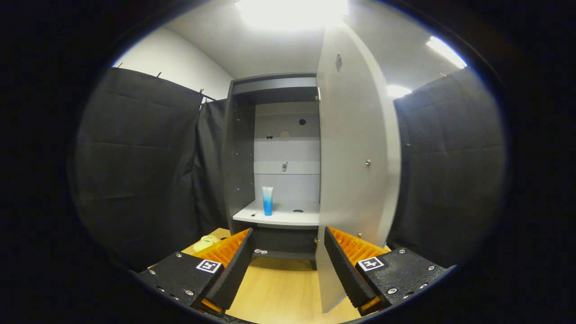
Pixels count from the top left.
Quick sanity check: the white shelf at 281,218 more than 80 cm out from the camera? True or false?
false

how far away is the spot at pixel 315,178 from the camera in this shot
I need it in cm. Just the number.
72.5

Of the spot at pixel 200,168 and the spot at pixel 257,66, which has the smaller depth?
spot at pixel 200,168

